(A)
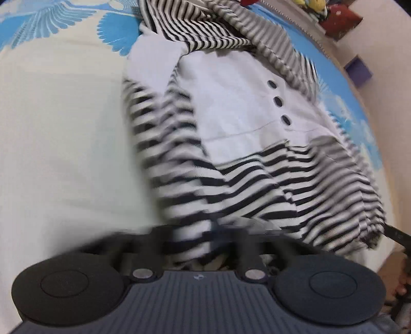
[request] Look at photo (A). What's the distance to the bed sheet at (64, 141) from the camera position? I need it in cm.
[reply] 14.6 centimeters.
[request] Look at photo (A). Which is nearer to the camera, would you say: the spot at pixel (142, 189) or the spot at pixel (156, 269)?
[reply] The spot at pixel (156, 269).
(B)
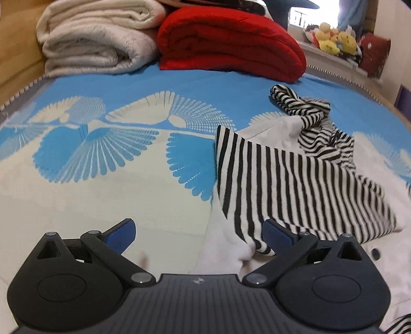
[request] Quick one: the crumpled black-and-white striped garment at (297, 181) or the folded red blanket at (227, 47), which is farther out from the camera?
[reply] The folded red blanket.
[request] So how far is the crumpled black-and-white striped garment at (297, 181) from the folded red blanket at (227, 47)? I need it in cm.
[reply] 56.2 centimeters.
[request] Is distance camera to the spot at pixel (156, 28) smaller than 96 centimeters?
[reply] Yes.
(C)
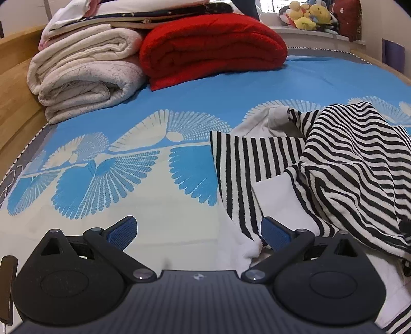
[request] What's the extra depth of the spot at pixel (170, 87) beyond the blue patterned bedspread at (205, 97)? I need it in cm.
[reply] 13.6 centimeters.
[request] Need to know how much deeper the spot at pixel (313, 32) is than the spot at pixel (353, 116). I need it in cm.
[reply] 61.3 centimeters.
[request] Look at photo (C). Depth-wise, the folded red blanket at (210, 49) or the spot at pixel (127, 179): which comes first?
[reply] The spot at pixel (127, 179).
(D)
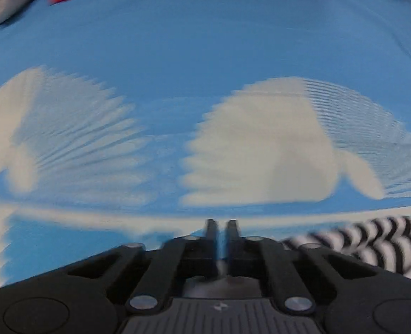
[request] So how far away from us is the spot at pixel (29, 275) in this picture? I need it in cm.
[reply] 15.0 centimeters.
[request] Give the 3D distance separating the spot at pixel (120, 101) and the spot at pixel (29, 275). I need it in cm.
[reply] 17.4 centimeters.
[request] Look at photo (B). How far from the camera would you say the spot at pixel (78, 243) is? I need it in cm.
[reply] 7.8 centimeters.
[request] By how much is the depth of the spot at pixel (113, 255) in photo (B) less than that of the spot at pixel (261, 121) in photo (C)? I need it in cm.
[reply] 27.9 centimeters.
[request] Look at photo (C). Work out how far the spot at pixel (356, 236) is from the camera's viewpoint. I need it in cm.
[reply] 15.4 centimeters.
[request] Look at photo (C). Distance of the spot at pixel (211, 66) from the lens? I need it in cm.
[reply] 65.4 centimeters.
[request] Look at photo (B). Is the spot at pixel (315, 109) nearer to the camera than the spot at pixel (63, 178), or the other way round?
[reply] The spot at pixel (63, 178).
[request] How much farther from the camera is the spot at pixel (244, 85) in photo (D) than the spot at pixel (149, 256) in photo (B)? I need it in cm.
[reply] 5.5 centimeters.
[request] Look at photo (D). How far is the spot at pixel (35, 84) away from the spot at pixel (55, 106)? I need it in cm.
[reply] 5.9 centimeters.
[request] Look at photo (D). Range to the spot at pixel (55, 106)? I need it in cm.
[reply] 23.4 centimeters.
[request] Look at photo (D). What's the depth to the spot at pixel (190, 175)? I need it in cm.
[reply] 20.0 centimeters.
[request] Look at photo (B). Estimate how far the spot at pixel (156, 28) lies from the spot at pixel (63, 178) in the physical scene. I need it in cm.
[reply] 70.1 centimeters.
